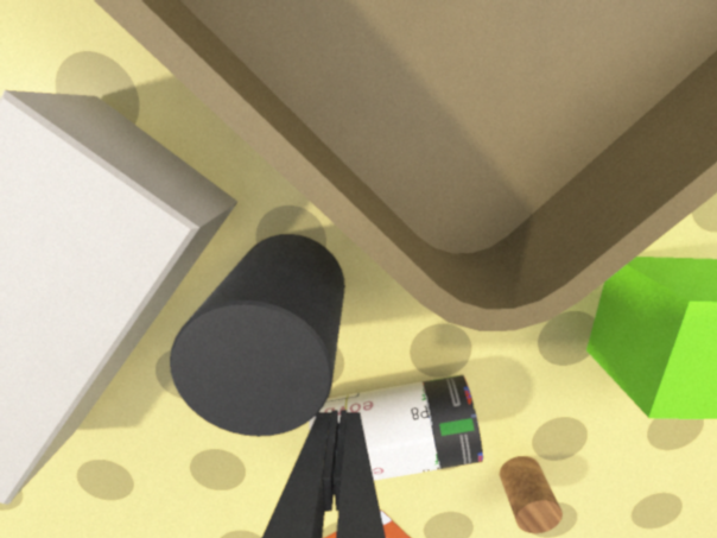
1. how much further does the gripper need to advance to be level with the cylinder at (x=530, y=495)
26 millimetres
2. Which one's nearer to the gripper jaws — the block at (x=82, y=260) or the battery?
the battery
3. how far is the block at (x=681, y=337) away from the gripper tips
104 millimetres
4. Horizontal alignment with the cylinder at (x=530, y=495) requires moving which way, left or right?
right
